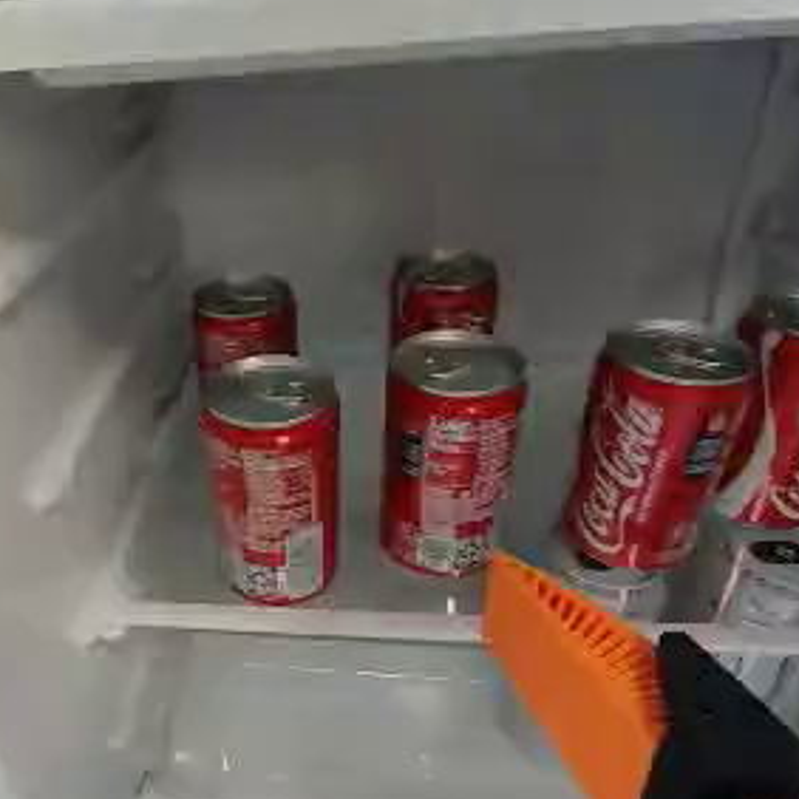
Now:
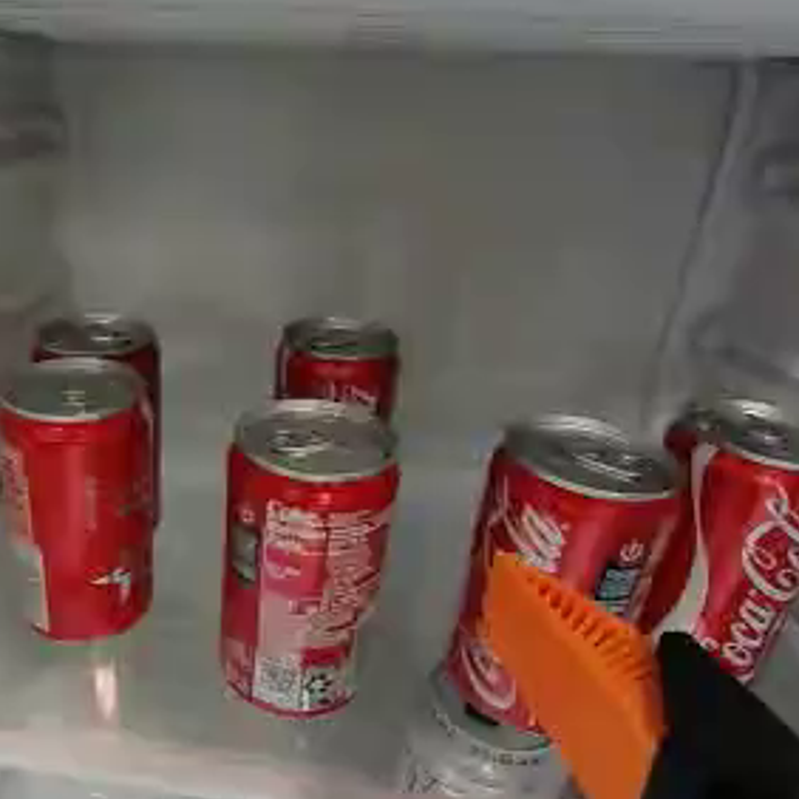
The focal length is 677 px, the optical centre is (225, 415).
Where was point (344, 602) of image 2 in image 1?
[489, 486]
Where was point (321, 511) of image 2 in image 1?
[472, 419]
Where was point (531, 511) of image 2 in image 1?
[633, 400]
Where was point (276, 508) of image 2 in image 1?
[437, 421]
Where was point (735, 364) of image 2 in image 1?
[794, 245]
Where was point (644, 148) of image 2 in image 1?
[704, 55]
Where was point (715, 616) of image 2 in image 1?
[781, 468]
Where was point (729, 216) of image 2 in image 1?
[786, 110]
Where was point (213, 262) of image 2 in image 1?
[308, 206]
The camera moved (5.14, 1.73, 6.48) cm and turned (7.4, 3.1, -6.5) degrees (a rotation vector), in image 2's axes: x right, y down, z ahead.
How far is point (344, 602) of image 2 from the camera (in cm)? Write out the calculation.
In image 1: (489, 486)
Lens distortion: small
Corrected for the turn = (489, 486) rotated by (-7.4, -3.1, 6.5) degrees = (439, 602)
Shift in x = 439 - 344 = 95 px
Pixels from centre = 439 - 225 = 214 px
Depth = (focal length * move right - pixels from centre * move ahead) / shift = (677 * 5.14 - 214 * 6.48) / 95 = (3479.78 - 1386.72) / 95 = 2093.06 / 95 = 22.0 cm
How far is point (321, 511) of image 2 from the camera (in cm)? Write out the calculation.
In image 1: (472, 419)
Lens distortion: small
Corrected for the turn = (472, 419) rotated by (-7.4, -3.1, 6.5) degrees = (427, 532)
Shift in x = 427 - 321 = 106 px
Pixels from centre = 427 - 225 = 202 px
Depth = (focal length * move right - pixels from centre * move ahead) / shift = (677 * 5.14 - 202 * 6.48) / 106 = (3479.78 - 1308.96) / 106 = 2170.82 / 106 = 20.5 cm
